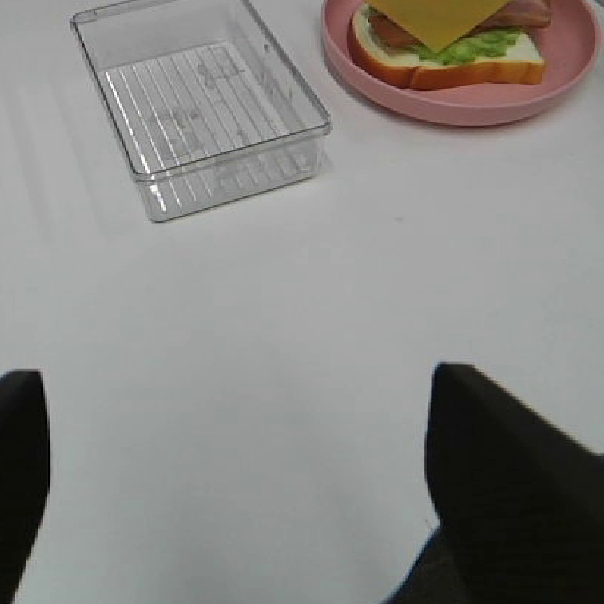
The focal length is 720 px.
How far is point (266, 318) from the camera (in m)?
0.424
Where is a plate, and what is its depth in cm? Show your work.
Location: (568, 43)
Opposite edges: (323, 28), (598, 45)
Size in pixels = sqrt((598 - 323)^2 + (45 - 28)^2) = 276 px
Actual size ≈ 20.4 cm
Distance = focal length * actual size / size in pixels = 720 * 20.4 / 276 = 53.2 cm
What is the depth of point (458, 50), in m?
0.545
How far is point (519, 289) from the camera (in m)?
0.434
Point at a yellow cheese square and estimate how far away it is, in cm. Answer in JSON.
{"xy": [437, 6], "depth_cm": 55.8}
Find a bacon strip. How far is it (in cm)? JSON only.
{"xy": [528, 6], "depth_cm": 56.3}
